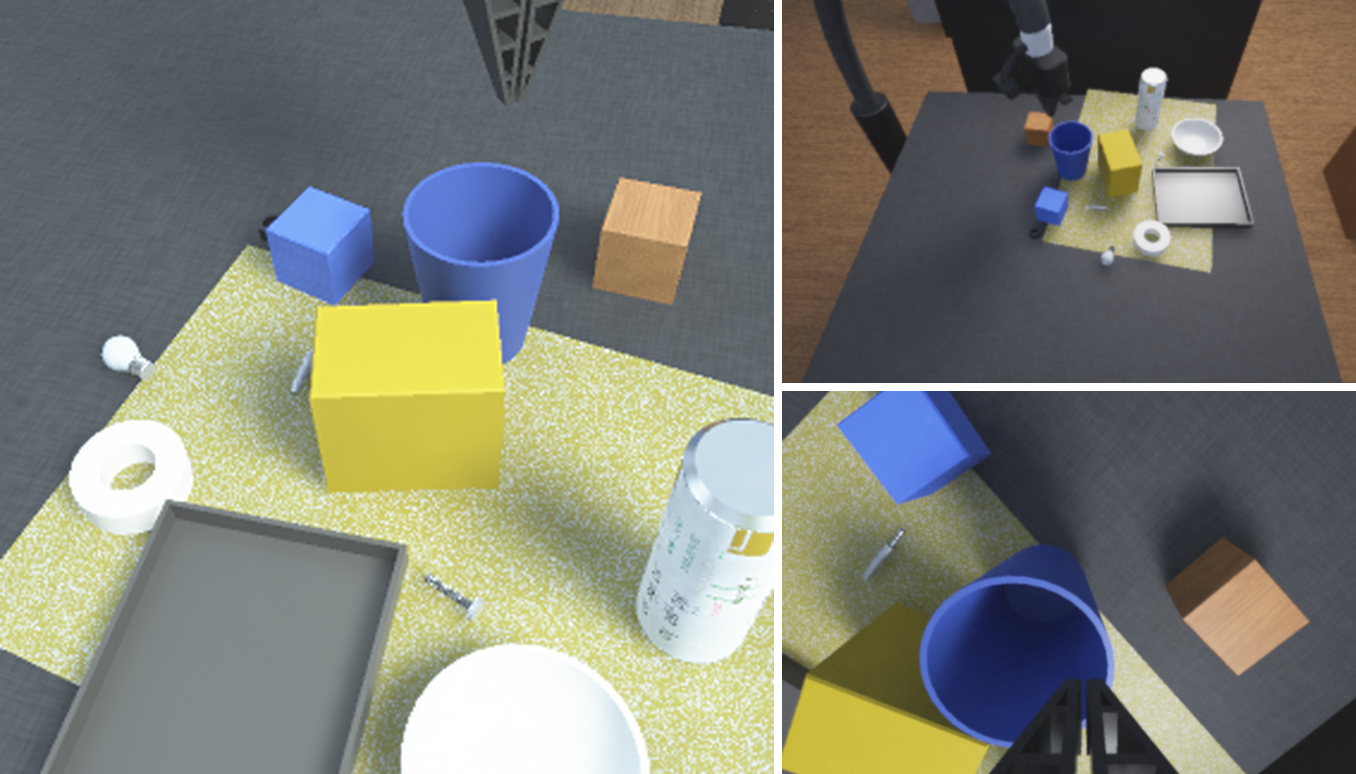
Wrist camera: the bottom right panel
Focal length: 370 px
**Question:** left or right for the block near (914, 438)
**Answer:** left

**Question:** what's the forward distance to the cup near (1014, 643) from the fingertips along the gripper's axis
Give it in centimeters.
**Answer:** 12

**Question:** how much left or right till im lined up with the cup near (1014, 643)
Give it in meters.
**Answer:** 0.04 left

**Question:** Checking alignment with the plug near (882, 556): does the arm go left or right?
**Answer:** left

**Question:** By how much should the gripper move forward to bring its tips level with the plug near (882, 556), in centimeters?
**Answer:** 14

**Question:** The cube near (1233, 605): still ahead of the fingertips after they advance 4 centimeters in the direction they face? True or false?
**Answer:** True

